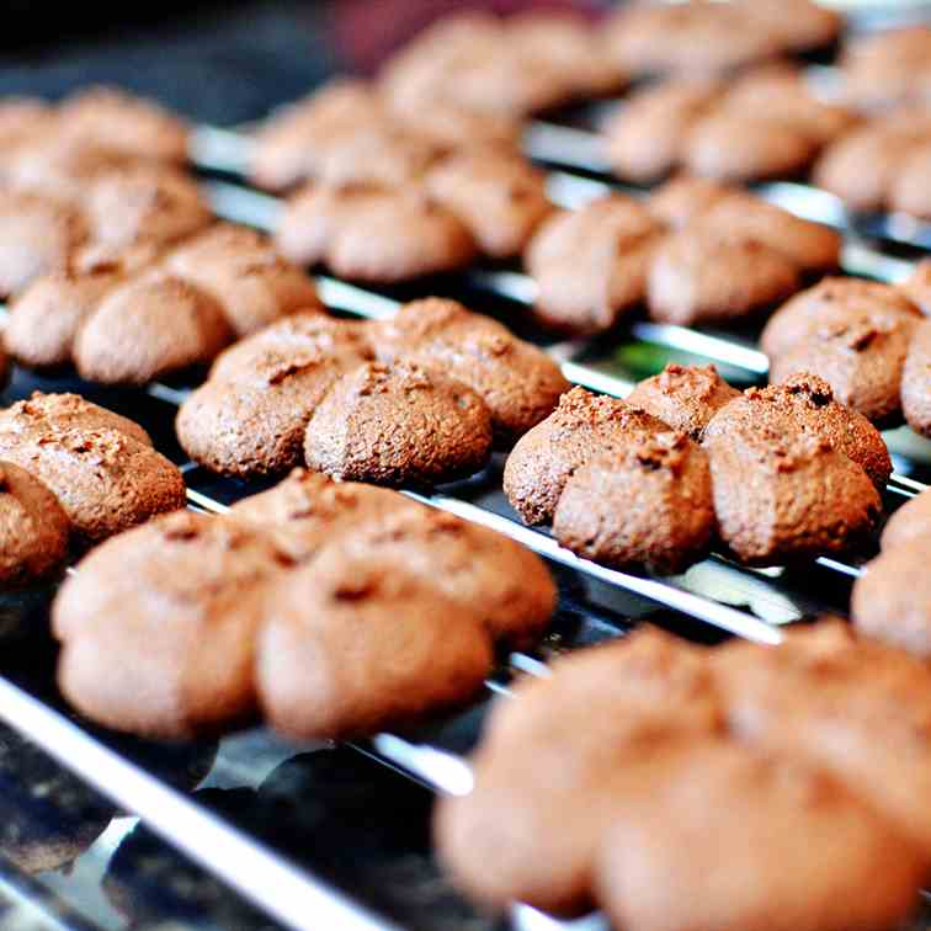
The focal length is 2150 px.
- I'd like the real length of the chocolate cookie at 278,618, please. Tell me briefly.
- Looks like 44 millimetres.
